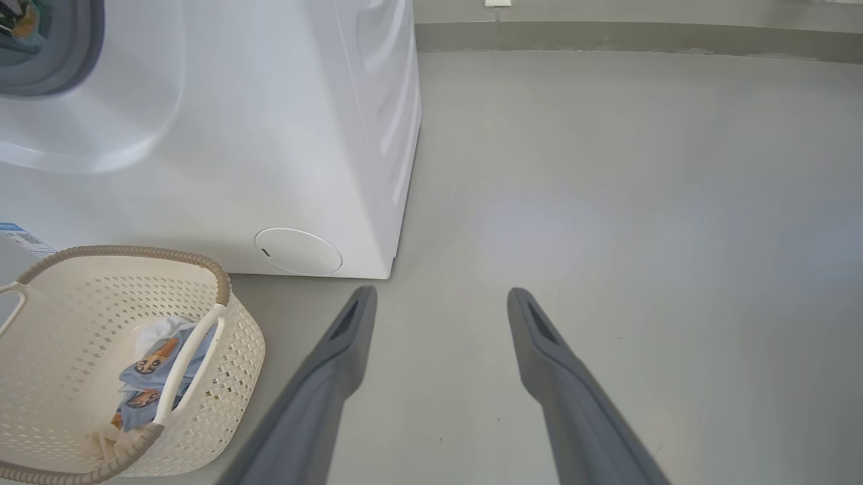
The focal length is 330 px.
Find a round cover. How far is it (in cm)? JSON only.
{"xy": [298, 251], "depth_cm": 41.6}
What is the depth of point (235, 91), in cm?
24.0
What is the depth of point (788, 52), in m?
0.778
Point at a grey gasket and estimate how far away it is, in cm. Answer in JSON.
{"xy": [67, 61], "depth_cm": 24.2}
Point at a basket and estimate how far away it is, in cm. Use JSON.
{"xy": [135, 253], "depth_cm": 36.6}
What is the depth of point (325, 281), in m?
0.481
